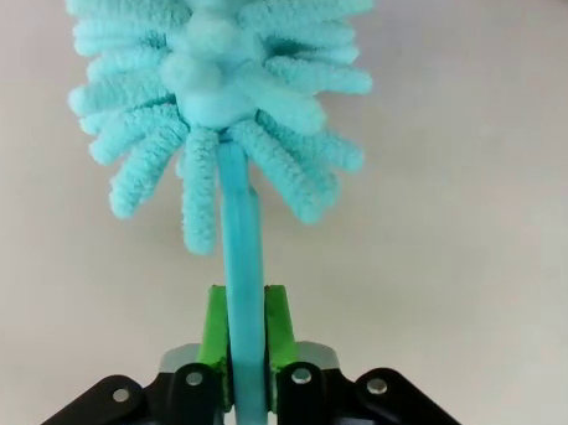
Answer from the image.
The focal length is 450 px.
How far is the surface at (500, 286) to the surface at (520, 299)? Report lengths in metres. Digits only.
0.022
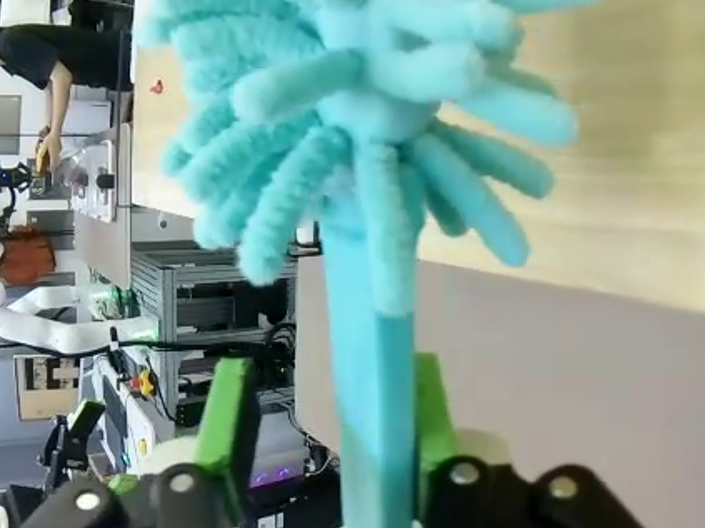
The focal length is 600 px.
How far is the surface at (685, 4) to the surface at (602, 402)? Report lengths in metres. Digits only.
0.485
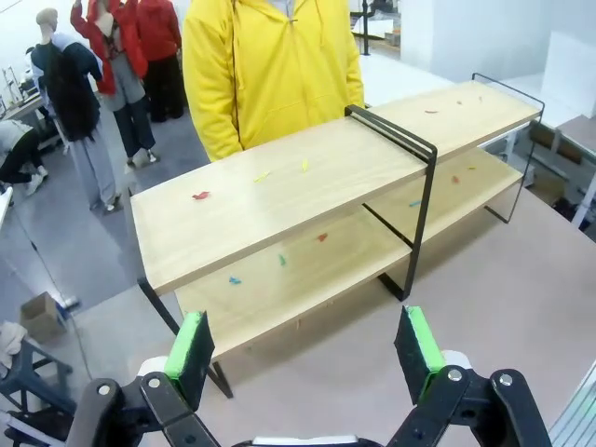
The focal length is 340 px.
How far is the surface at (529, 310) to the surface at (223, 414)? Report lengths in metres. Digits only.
0.678
